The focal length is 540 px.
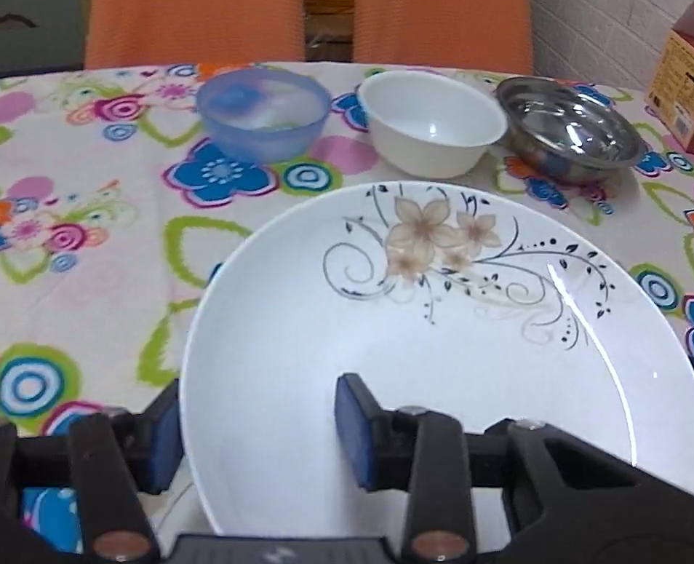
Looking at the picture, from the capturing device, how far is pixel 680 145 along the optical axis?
0.536m

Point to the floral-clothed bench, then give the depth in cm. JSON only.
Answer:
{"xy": [36, 239], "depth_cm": 30.1}

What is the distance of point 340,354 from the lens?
168 mm

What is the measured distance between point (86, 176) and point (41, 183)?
0.034 meters

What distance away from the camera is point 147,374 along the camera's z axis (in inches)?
9.95

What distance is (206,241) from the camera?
32.3 cm

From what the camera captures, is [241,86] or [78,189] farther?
[241,86]

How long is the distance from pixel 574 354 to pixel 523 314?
0.083 ft

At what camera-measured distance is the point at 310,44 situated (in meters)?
1.086

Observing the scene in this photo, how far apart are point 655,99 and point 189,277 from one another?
0.604m

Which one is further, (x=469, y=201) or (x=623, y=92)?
(x=623, y=92)

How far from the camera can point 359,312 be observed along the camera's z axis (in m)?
0.177

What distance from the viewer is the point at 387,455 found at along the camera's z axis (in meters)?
0.104

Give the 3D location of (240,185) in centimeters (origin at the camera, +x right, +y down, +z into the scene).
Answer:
(-7.3, -6.7, 36.5)

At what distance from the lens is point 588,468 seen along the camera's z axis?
0.086 metres

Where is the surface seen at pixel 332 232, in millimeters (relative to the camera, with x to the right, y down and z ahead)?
(-5, -16, 179)
